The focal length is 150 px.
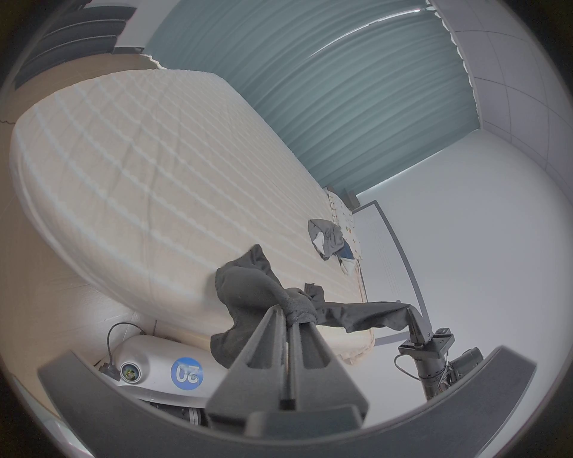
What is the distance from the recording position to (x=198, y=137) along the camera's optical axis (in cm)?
46.0

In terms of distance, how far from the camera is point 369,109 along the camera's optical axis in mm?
1239

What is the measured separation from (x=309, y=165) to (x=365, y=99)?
38.22 inches

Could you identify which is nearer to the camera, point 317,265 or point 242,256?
point 242,256

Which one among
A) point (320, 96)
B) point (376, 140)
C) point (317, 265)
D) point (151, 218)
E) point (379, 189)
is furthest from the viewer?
point (379, 189)

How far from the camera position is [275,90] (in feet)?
3.97

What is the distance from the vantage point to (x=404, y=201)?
1419mm

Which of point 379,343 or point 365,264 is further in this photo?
point 365,264

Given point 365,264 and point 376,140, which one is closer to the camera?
point 365,264

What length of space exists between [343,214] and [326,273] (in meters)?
0.81

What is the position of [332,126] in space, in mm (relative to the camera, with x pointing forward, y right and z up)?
(1427, 504, 1091)

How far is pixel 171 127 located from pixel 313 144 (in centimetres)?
153.2

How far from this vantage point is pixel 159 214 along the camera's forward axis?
27.8cm

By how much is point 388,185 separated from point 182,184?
213.7cm

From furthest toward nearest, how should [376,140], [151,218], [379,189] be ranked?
[379,189]
[376,140]
[151,218]

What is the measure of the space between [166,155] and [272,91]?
147.3 cm

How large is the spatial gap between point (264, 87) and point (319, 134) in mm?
754

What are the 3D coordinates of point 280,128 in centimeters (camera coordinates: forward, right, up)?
(149.3, -5.3, 108.6)

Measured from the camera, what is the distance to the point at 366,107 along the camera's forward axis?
4.029 feet

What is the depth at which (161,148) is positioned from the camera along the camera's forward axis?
32.3 centimetres

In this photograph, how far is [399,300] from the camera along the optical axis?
3.079 feet

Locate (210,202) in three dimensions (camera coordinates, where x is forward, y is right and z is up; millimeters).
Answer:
(405, -211, 74)

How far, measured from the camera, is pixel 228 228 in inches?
16.57
